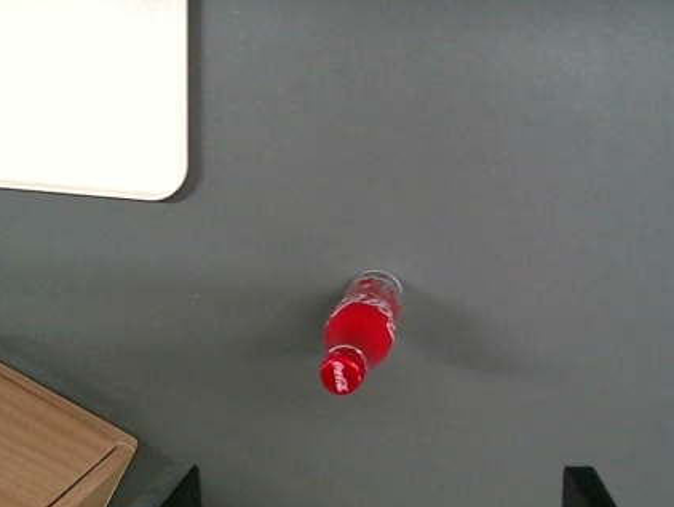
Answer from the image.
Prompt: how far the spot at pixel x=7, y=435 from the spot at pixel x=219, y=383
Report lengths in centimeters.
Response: 19

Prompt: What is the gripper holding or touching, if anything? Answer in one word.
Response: Nothing

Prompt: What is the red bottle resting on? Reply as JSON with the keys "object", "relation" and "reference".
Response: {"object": "red bottle", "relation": "on", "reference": "grey surface"}

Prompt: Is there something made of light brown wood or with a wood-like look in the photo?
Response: Yes, there is a light brown wood-look object in the lower left corner.

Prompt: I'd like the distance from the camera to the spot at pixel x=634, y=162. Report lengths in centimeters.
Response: 51

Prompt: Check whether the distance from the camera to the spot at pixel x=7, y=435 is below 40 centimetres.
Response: No

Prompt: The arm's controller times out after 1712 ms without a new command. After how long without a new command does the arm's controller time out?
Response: The controller times out after 1712 ms.

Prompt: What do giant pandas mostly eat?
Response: Mostly bamboo

